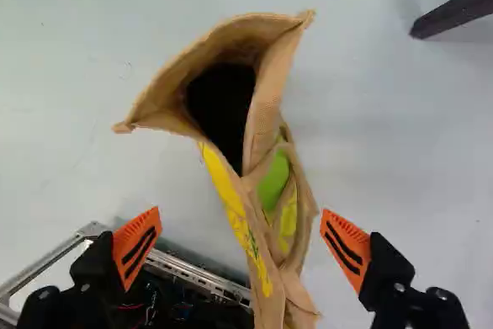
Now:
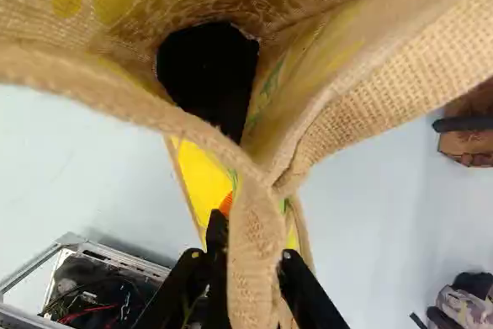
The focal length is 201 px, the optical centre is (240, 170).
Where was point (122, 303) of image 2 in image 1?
[147, 304]
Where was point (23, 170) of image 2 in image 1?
[46, 152]
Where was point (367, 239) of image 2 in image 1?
[450, 248]
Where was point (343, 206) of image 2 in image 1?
[423, 205]
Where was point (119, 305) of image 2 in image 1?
[145, 305]
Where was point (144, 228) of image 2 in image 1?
[172, 220]
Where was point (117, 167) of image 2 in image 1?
[141, 149]
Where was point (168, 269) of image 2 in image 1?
[198, 270]
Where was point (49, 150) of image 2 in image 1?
[70, 130]
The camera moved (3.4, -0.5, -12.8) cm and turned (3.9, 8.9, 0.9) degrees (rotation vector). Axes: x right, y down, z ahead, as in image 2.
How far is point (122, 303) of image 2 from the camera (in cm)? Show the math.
Match in image 1: (147, 304)
Lens distortion: small
With the camera's turn undone = (147, 304) rotated by (-3.9, -8.9, -0.9) degrees = (102, 341)
Shift in y = 341 - 303 = 38 px
Pixels from centre = 341 - 170 = 171 px
Depth = (focal length * move down - pixels from centre * move ahead) / shift = (201 * (-0.5) - 171 * (-12.8)) / 38 = (-100.5 - (-2188.8)) / 38 = 2088.3 / 38 = 55.0 cm
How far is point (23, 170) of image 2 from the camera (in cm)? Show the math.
Match in image 1: (46, 152)
Lens distortion: too large to triangulate
Depth by eye ≈ 59.1 cm
